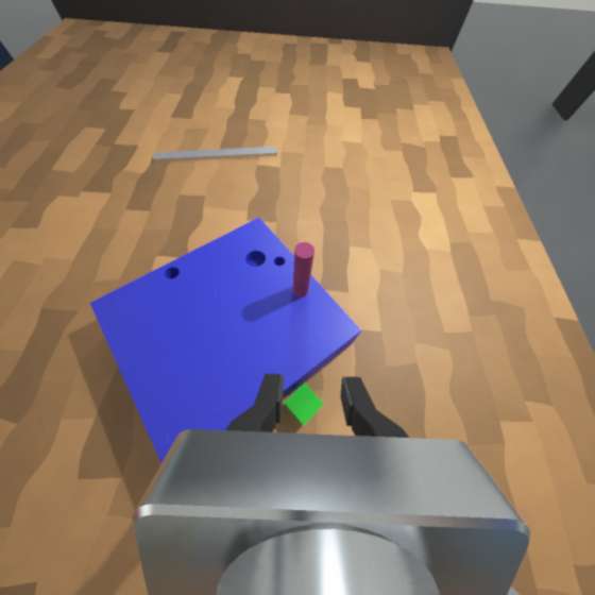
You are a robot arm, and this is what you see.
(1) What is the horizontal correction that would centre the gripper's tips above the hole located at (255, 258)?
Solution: 16 cm
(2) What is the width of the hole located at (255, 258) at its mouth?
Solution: 2 cm
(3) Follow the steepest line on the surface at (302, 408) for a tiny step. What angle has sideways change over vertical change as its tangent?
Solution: 90°
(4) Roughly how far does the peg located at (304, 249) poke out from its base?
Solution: 7 cm
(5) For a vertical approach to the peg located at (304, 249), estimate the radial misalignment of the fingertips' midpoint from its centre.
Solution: 11 cm
